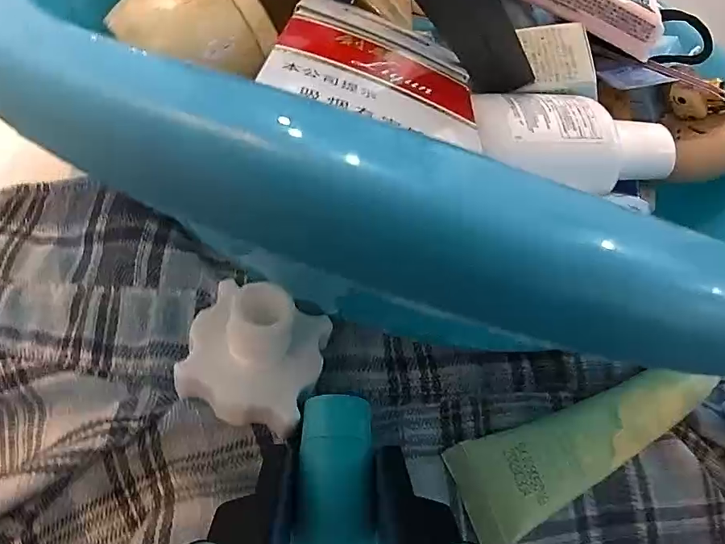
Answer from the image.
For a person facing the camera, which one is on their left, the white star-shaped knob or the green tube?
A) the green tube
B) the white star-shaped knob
A
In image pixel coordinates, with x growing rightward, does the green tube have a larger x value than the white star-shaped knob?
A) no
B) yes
B
